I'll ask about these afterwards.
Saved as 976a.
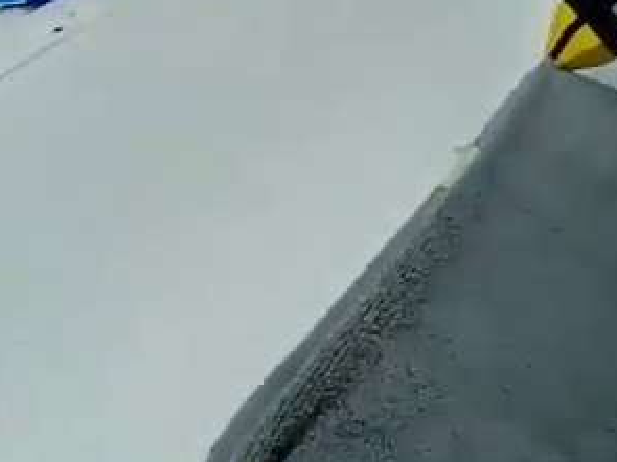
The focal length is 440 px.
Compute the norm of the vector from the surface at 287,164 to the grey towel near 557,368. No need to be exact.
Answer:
6 inches
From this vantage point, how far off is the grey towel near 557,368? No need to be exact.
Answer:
5 inches
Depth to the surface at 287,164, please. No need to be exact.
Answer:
8 inches
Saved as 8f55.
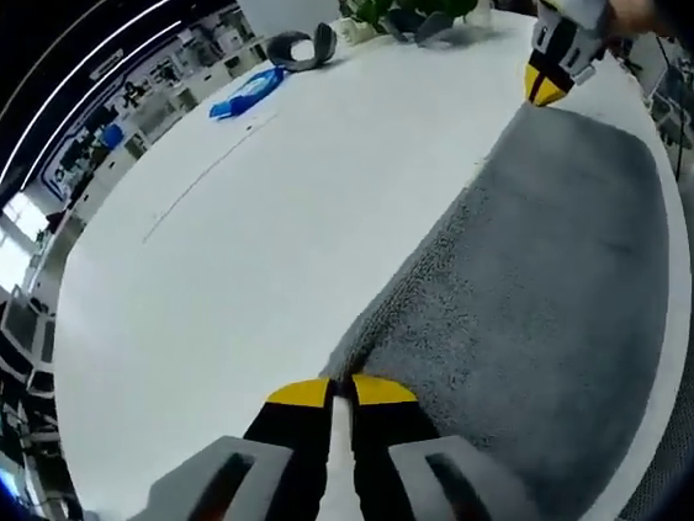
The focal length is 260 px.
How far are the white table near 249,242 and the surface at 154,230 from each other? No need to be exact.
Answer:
8 inches
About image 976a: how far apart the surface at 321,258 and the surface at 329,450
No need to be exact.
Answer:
3 inches
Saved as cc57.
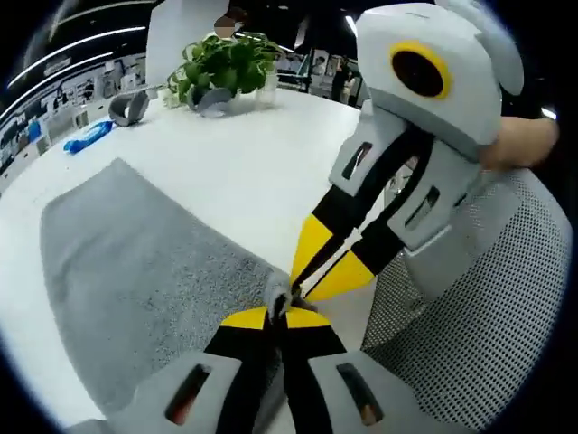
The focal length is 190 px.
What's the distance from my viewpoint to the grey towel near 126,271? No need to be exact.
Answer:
4 inches
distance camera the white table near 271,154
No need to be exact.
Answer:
12 inches
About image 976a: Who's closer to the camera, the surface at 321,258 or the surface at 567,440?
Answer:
The surface at 567,440
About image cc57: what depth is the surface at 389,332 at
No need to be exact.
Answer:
5 inches
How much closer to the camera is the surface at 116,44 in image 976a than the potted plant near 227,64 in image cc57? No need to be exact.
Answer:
5 inches
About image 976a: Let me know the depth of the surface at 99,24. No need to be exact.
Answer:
13 inches
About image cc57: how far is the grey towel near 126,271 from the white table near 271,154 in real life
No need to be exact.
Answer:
11 inches
